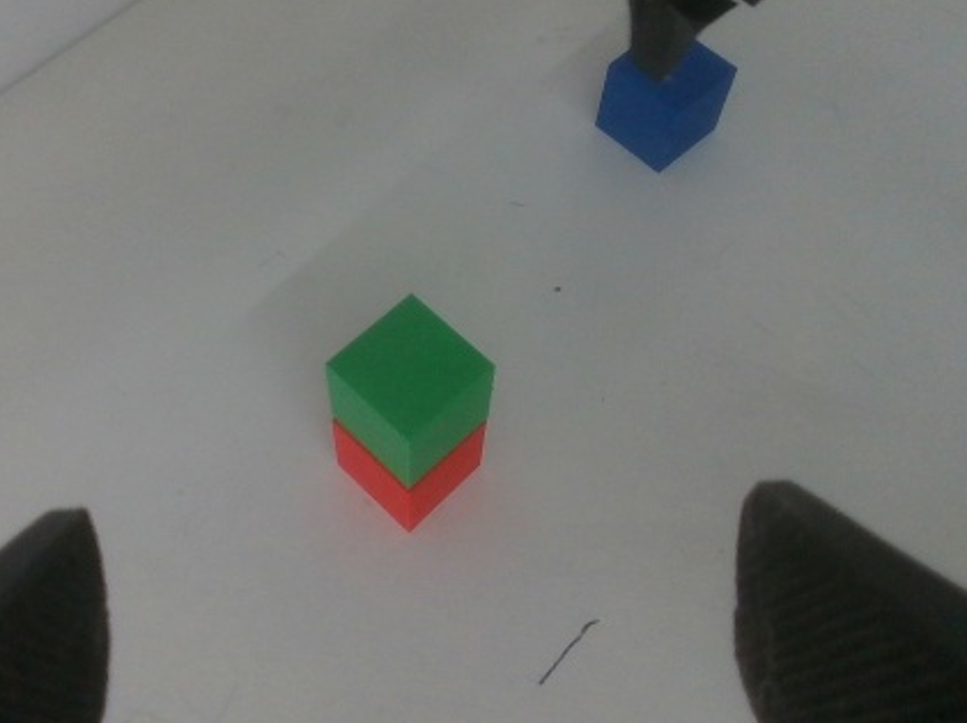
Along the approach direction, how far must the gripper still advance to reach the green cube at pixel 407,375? 0.27 m.
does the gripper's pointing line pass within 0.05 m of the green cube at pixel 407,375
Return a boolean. False
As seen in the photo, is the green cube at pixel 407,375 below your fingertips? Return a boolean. False.
